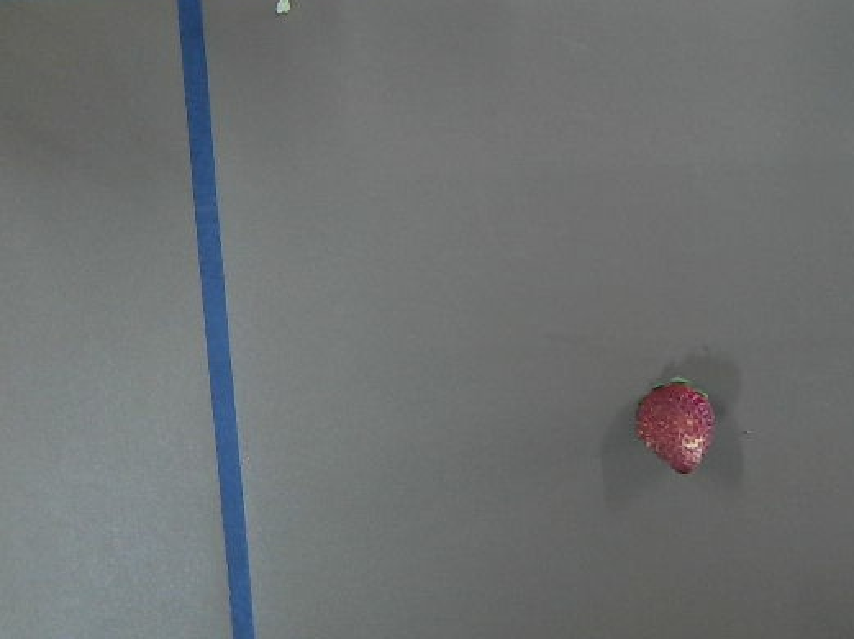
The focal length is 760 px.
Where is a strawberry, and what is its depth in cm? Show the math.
Position in the image: (676, 413)
Edge pixels: (649, 392), (706, 449)
Apparent size = sqrt((706 - 649)^2 + (449 - 392)^2) = 81 px
Actual size ≈ 3.0 cm
Distance from the camera = focal length * actual size / apparent size = 760 * 3.0 / 81 = 28.1 cm
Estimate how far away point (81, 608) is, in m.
0.34
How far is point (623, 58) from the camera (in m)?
0.30
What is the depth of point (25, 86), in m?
0.31
